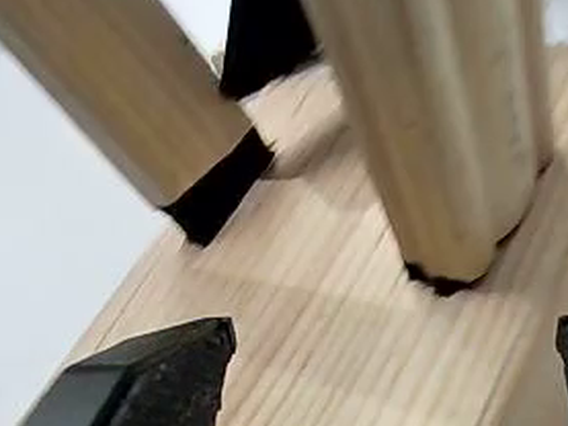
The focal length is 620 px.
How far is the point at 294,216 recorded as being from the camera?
17.7 centimetres

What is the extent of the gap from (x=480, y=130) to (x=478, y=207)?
1.5cm

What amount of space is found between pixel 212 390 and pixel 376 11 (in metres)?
0.06

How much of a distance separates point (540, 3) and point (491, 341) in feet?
0.21

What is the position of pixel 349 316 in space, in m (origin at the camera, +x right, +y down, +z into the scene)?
(0.015, 0.023, 0.137)

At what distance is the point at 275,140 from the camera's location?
209 mm

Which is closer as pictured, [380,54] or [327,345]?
[380,54]

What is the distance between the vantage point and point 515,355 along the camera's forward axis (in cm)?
10.5

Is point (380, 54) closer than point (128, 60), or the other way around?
point (380, 54)

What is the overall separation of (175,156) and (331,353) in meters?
0.08

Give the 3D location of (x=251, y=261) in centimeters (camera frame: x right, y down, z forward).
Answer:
(-0.9, 1.4, 17.5)

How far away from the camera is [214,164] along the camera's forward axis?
18.6 centimetres

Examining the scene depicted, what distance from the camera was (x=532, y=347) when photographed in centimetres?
10.6

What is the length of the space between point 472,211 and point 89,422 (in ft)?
0.26

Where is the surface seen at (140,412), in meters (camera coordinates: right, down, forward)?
(-0.016, 0.023, 0.071)

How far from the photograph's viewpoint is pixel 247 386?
142 millimetres

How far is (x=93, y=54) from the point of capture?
16.7 centimetres

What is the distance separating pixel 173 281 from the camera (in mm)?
193

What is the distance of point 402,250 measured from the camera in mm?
129

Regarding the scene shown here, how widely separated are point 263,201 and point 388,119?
0.282 ft
